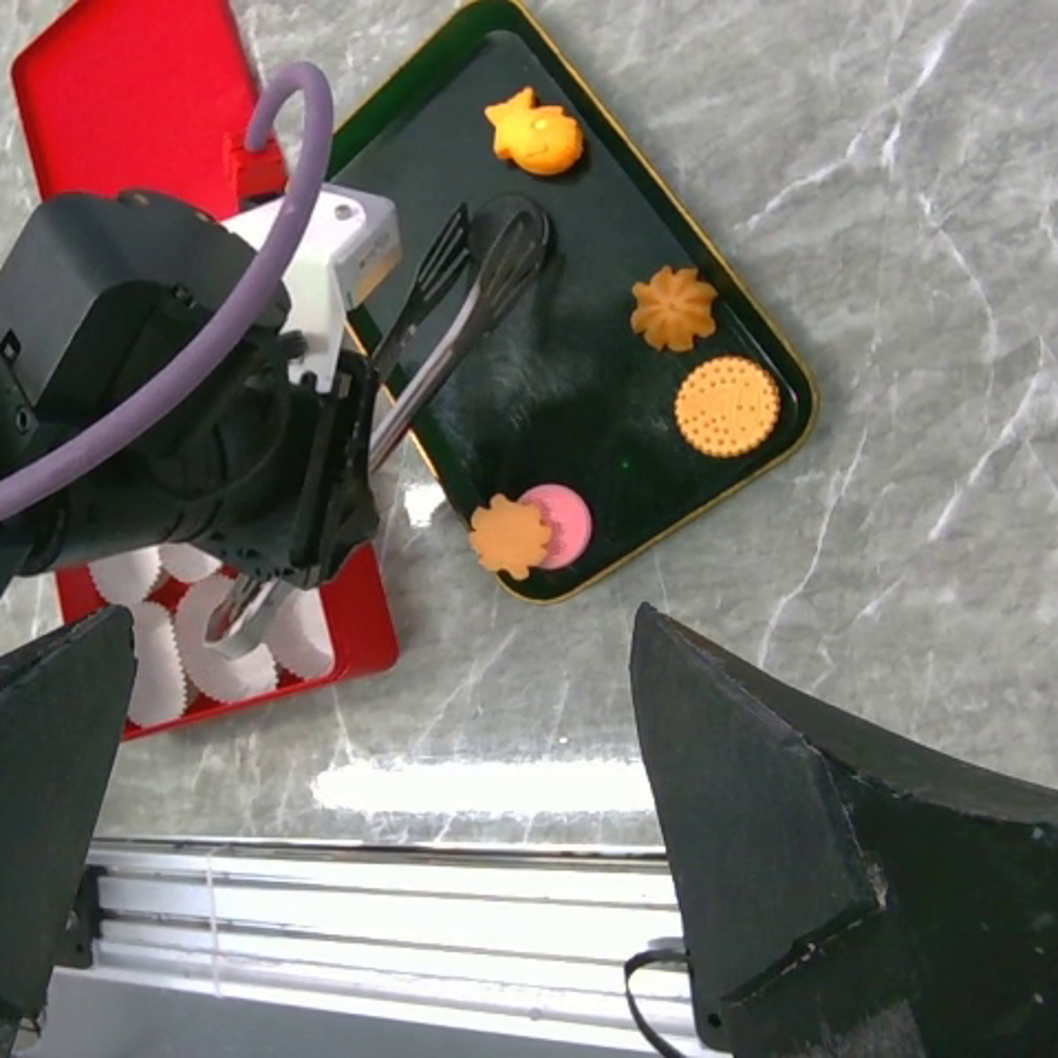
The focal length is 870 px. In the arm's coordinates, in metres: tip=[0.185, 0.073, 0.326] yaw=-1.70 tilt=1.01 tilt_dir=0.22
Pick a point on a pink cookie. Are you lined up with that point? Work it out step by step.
Pink cookie: at (563, 508)
Where the gripper would land, going straight down: (706, 589)
Gap right in the image: about -0.071 m
Gap up in the image: about 0.041 m
Image right, in the arm's axes = (cos(yaw), sin(yaw)) = (cos(-1.70), sin(-1.70)) = (-0.129, -0.992)
Image up, in the arm's axes = (-sin(yaw), cos(yaw)) = (0.992, -0.129)
Move = gap right * image right + gap up * image up = -0.071 * (-0.129, -0.992) + 0.041 * (0.992, -0.129) = (0.050, 0.065) m
New position = tip + move = (0.185, 0.073) + (0.050, 0.065) = (0.235, 0.138) m
Distance to move = sqrt(0.050^2 + 0.065^2) = 0.082 m
Lined up (within 0.02 m)? 0.082 >= 0.02, so no
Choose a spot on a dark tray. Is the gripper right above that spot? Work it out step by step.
Dark tray: at (563, 397)
Where the gripper would land, going straight down: (706, 589)
Gap right in the image: about -0.073 m
Gap up in the image: about 0.101 m
Image right, in the arm's axes = (cos(yaw), sin(yaw)) = (cos(-1.70), sin(-1.70)) = (-0.129, -0.992)
Image up, in the arm's axes = (-sin(yaw), cos(yaw)) = (0.992, -0.129)
Move = gap right * image right + gap up * image up = -0.073 * (-0.129, -0.992) + 0.101 * (0.992, -0.129) = (0.110, 0.059) m
New position = tip + move = (0.185, 0.073) + (0.110, 0.059) = (0.295, 0.132) m
Distance to move = sqrt(0.110^2 + 0.059^2) = 0.125 m
Lined up (within 0.02 m)? 0.125 >= 0.02, so no
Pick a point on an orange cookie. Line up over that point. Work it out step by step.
Orange cookie: at (730, 397)
Where the gripper would land, going straight down: (706, 589)
Gap right in the image: about 0.014 m
Gap up in the image: about 0.093 m
Image right, in the arm's axes = (cos(yaw), sin(yaw)) = (cos(-1.70), sin(-1.70)) = (-0.129, -0.992)
Image up, in the arm's axes = (-sin(yaw), cos(yaw)) = (0.992, -0.129)
Move = gap right * image right + gap up * image up = 0.014 * (-0.129, -0.992) + 0.093 * (0.992, -0.129) = (0.090, -0.026) m
New position = tip + move = (0.185, 0.073) + (0.090, -0.026) = (0.275, 0.047) m
Distance to move = sqrt(0.090^2 + (-0.026)^2) = 0.094 m
Lined up already (within 0.02 m)? 0.094 >= 0.02, so no
